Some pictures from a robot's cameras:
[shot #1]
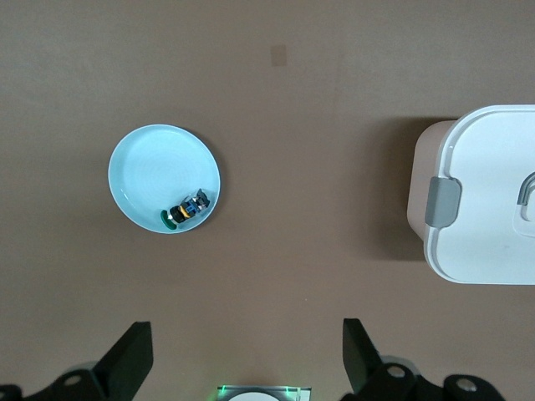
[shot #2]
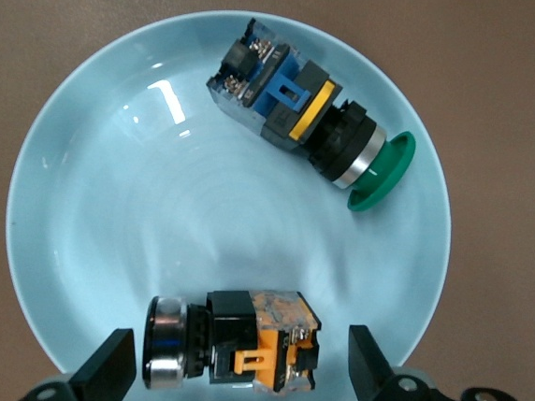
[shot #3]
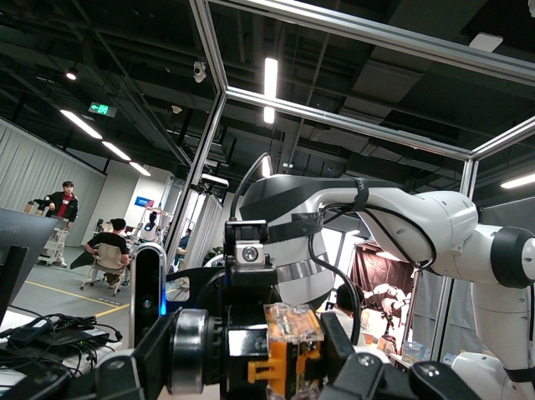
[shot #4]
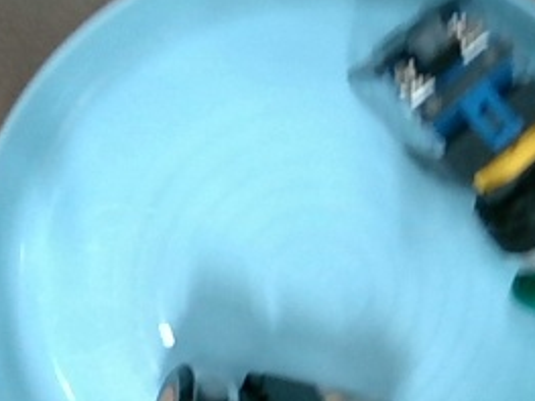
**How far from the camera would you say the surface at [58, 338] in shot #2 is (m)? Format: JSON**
{"answer_m": 0.157}

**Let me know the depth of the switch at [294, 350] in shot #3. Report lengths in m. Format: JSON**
{"answer_m": 0.132}

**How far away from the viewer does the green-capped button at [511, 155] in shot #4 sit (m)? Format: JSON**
{"answer_m": 0.182}

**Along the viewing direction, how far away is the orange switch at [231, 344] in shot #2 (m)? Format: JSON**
{"answer_m": 0.138}

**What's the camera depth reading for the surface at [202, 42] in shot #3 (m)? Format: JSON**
{"answer_m": 1.079}

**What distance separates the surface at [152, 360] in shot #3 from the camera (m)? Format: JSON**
{"answer_m": 0.122}

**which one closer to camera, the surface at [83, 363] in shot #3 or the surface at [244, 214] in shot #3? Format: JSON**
{"answer": "surface at [244, 214] in shot #3"}

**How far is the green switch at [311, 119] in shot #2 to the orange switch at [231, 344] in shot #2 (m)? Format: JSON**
{"answer_m": 0.089}

